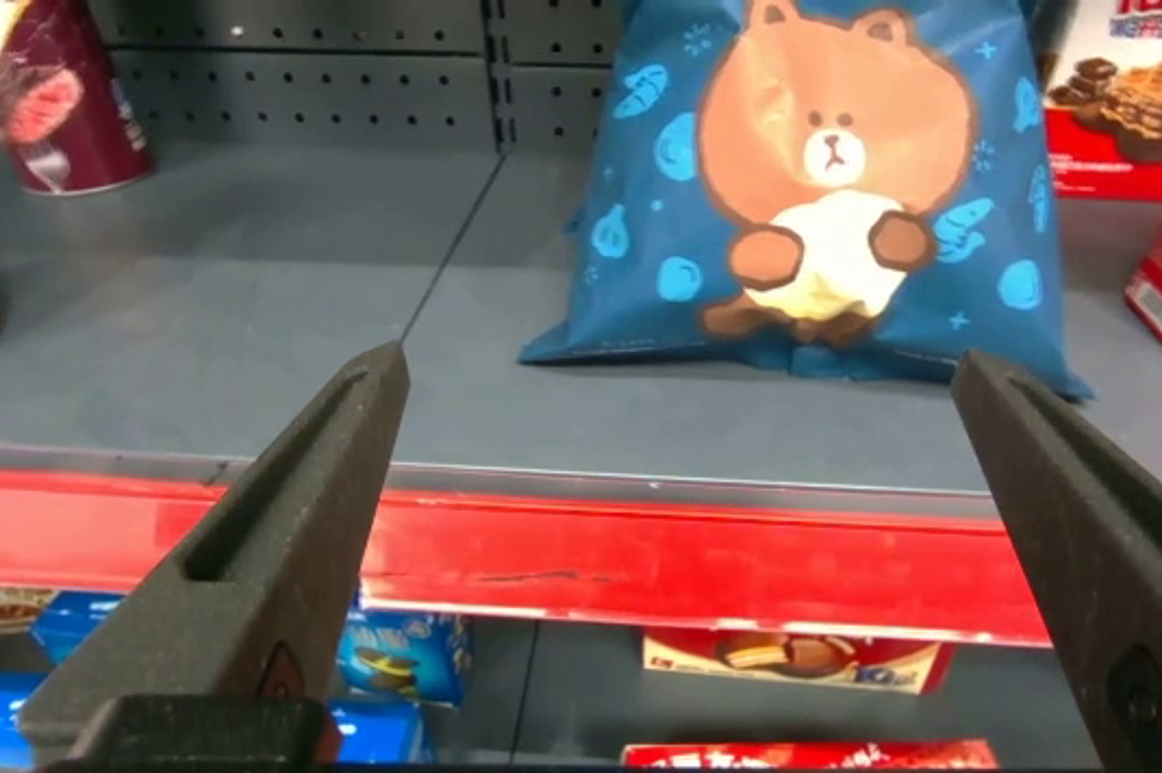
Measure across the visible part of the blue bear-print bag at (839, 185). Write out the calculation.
Actual size ≈ 16.5 cm
Endpoints: (590, 169), (1054, 199)
Apparent size = √((1054 − 590)² + (199 − 169)²) = 465 px
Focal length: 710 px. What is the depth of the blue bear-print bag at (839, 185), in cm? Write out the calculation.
Depth = focal length × actual size / apparent size = 710 × 16.5 / 465 = 25.2 cm
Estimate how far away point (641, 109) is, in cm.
25.1
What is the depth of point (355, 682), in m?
0.60
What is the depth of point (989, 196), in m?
0.23
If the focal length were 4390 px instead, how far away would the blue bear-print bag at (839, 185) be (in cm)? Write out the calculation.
Depth = focal length × actual size / apparent size = 4390 × 16.5 / 465 = 155.8 cm
